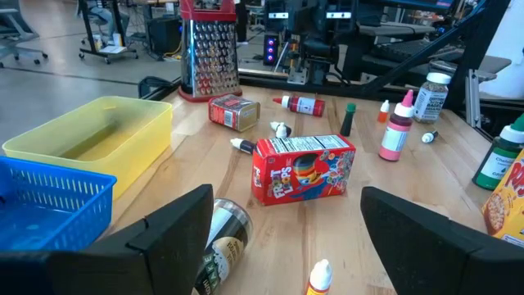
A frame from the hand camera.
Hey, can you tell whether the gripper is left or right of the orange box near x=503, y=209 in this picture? left
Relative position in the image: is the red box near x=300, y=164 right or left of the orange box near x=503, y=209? left
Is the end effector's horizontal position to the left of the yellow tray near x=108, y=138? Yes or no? no
